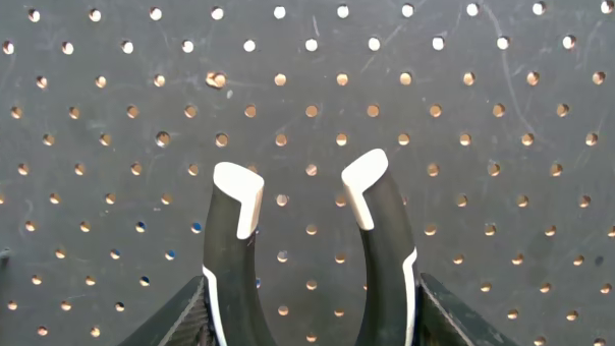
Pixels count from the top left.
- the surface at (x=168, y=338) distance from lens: 6.5 cm.
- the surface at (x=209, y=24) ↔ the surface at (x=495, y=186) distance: 14.1 cm.
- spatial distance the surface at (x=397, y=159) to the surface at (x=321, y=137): 3.4 cm.
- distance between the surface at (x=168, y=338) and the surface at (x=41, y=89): 13.7 cm.
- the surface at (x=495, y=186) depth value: 14.4 cm.
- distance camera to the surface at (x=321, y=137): 14.3 cm.
